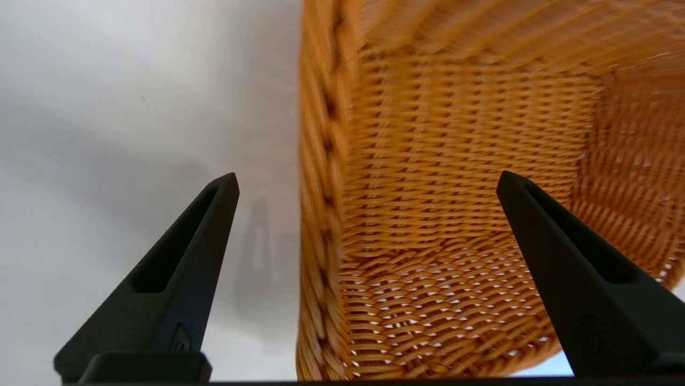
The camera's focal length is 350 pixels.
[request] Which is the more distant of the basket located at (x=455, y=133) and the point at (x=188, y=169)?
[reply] basket located at (x=455, y=133)
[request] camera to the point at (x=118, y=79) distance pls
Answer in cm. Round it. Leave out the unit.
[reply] 14
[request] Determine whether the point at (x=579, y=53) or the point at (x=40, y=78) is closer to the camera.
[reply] point at (x=40, y=78)
